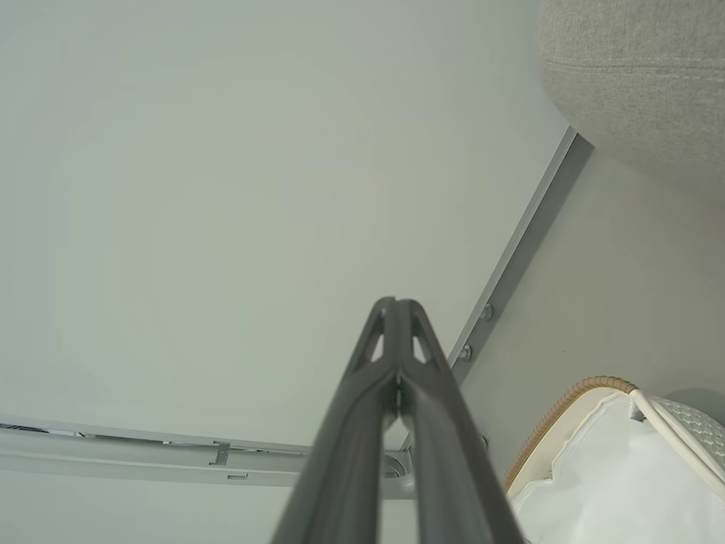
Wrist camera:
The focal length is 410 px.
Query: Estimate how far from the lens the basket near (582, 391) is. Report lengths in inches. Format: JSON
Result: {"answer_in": 16.2}
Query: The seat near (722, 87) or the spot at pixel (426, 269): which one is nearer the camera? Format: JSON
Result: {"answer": "seat near (722, 87)"}
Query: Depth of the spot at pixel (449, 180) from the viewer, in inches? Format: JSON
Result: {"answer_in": 25.6}
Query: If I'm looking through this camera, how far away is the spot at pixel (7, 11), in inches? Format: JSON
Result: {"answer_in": 18.9}
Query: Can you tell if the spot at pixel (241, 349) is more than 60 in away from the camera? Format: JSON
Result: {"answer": false}
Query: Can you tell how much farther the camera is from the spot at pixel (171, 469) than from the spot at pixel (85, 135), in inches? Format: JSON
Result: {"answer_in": 7.3}
